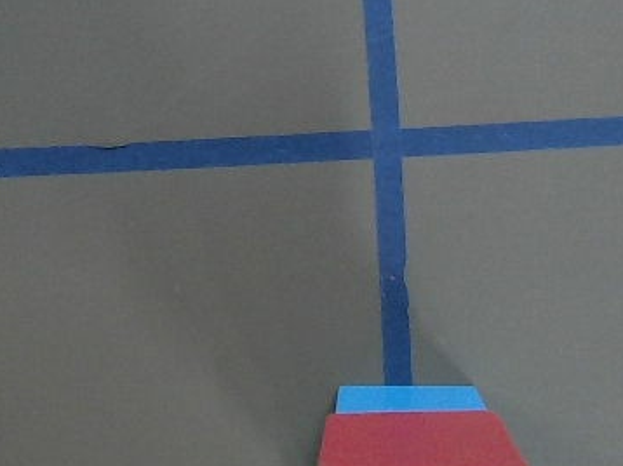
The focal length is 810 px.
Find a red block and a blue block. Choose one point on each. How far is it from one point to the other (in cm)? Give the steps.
Red block: pixel (425, 444), depth ≈ 21.5 cm
Blue block: pixel (355, 397), depth ≈ 27.2 cm
Gap across the image ≈ 2.0 cm
Depth gap = 27.2 - 21.5 = 5.7 cm
Total distance = √(gap across the image² + depth gap²) = √(2.0² + 5.7²) = 6.0 cm
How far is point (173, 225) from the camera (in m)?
0.283
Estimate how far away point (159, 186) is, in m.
0.282
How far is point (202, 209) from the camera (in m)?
0.283
